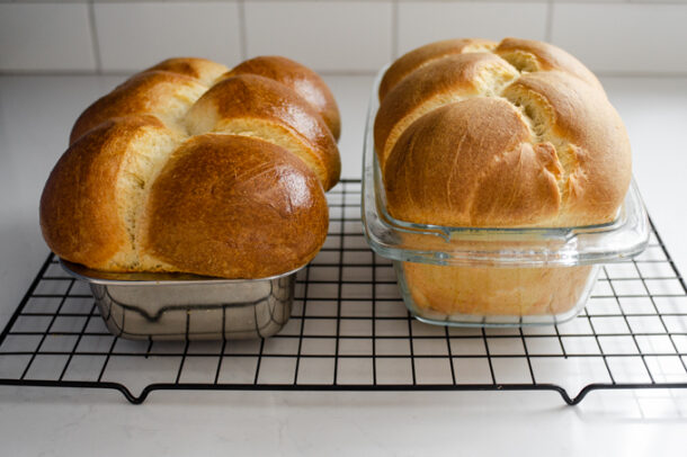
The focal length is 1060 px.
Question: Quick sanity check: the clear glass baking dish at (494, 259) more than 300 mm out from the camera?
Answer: yes

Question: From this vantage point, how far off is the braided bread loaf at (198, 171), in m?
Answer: ~0.524 m

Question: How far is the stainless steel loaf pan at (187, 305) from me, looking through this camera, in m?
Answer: ~0.528 m

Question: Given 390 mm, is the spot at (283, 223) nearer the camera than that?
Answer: no

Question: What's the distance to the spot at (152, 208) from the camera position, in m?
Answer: ~0.525 m

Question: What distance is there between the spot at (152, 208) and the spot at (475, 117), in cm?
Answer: ~16.7 cm

